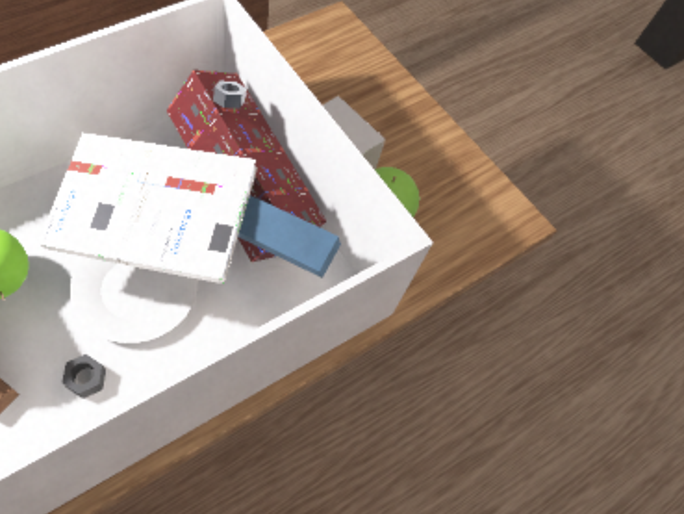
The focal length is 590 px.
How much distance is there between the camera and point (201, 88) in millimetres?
679

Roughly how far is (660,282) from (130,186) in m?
1.455

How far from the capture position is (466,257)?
77.2cm

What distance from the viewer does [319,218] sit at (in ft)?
2.258

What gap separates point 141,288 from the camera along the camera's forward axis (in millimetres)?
676

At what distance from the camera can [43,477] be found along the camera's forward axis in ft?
1.522

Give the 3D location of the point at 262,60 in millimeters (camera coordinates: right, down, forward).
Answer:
(-93, -227, 687)

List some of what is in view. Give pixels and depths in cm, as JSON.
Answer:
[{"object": "nut", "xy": [76, 368], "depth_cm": 61.2}, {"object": "plate", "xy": [128, 299], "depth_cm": 66.6}]

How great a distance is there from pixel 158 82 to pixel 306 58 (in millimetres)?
252

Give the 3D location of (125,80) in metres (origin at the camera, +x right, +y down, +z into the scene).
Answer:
(-0.264, -0.214, 0.706)

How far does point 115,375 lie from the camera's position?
2.054 ft

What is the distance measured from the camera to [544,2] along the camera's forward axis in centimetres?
210.8

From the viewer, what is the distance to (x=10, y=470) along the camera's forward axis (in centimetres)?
41.6
